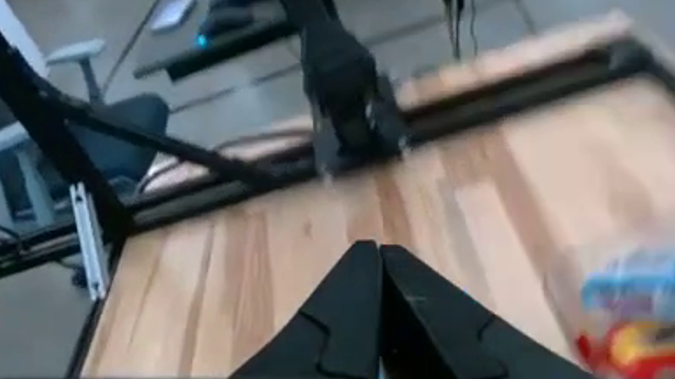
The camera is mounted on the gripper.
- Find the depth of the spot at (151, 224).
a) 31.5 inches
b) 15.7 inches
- a
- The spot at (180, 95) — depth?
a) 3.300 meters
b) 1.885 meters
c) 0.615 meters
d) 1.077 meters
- a
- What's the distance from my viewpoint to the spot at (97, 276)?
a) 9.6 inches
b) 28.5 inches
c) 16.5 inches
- b
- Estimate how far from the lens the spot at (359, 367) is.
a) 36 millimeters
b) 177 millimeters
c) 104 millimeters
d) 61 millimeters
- d
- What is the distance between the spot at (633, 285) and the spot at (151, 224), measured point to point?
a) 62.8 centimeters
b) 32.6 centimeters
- a
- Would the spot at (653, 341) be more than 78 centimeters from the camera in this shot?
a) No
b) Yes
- a
